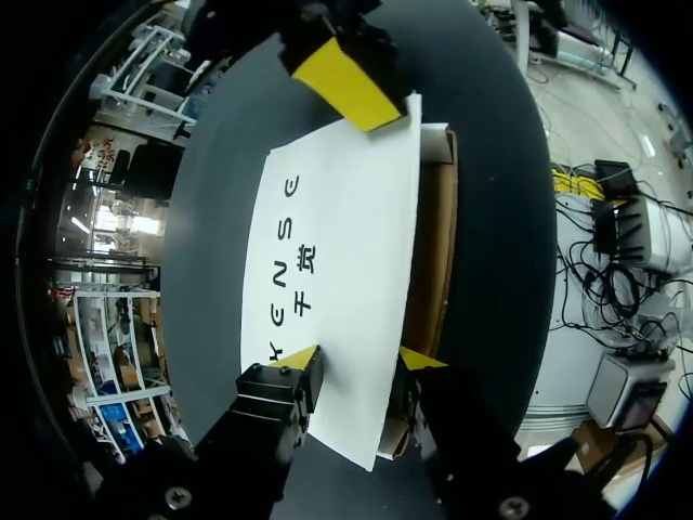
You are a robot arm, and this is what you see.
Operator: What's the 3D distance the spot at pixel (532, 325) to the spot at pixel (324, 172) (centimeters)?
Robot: 15.9
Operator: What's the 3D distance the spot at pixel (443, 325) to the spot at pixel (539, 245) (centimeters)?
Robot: 8.4
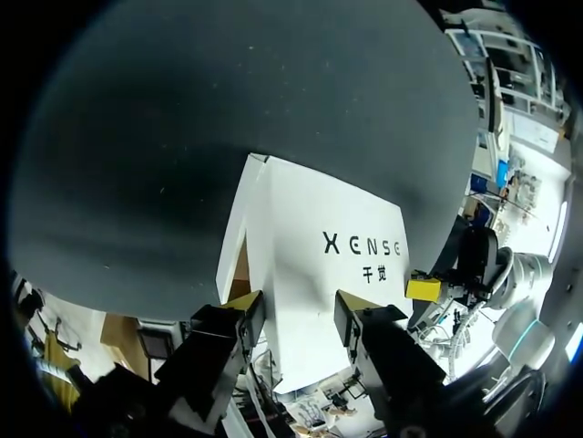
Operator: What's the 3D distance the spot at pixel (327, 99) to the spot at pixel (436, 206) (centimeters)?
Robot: 37.3
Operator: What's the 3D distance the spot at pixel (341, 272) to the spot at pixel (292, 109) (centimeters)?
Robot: 15.2
